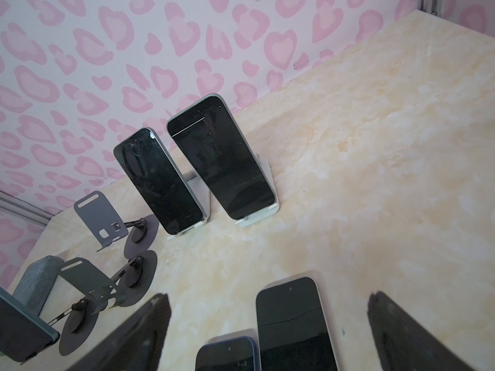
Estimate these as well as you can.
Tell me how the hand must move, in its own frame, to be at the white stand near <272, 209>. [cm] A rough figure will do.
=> The gripper should go 1 centimetre right, 6 centimetres down and 18 centimetres forward.
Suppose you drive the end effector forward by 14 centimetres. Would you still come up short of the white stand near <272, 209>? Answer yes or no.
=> Yes
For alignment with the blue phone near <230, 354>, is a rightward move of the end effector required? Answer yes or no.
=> No
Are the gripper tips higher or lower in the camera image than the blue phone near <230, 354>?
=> In the camera image, the gripper tips appear higher than the blue phone near <230, 354>.
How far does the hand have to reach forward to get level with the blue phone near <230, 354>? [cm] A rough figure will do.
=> I'd say 5 centimetres.
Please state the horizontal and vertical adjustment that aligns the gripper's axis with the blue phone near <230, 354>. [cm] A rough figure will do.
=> The in-plane displacement from the gripper axis to the blue phone near <230, 354> amounts to 4 centimetres left and 15 centimetres down.
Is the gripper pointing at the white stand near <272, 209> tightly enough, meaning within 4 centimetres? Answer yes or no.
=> No
